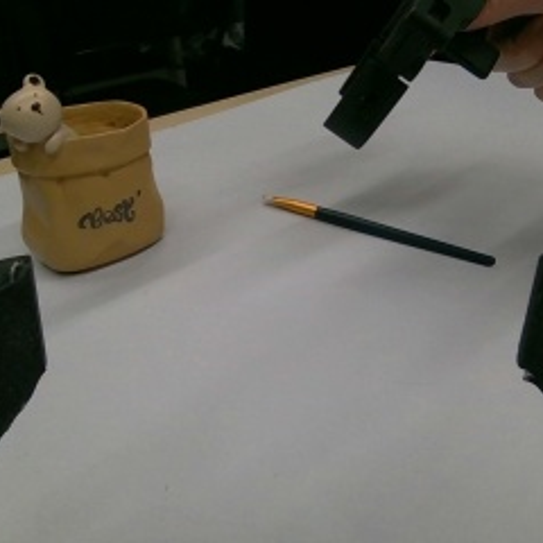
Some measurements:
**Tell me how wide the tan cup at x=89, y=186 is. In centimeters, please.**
Roughly 7.1 centimeters.

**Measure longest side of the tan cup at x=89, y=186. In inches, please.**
Roughly 4.0 inches.

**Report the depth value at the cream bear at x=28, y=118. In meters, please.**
Roughly 0.229 meters.

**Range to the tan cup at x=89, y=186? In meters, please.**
Roughly 0.260 meters.

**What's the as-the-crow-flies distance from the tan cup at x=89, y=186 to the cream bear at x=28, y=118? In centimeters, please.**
Roughly 4.5 centimeters.

